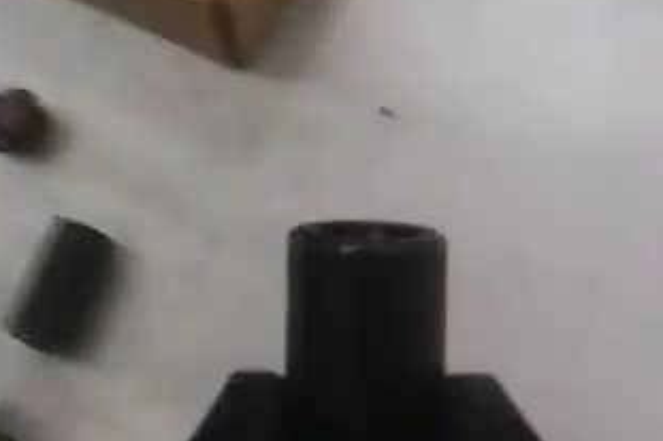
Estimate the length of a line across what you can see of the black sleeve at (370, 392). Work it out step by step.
Physical span ≈ 1.7 cm
Endpoints: (284, 392), (444, 392)
Apparent span = 444 - 284 = 160 px
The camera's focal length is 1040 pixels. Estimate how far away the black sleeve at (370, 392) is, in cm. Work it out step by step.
Distance from the camera = focal length · physical span / apparent span = 1040 · 1.7 / 160 = 11.1 cm
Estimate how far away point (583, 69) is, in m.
0.325
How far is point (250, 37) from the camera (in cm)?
32.0
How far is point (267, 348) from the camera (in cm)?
29.1
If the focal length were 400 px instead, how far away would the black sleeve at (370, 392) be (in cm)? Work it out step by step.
Distance from the camera = focal length · physical span / apparent span = 400 · 1.7 / 160 = 4.2 cm
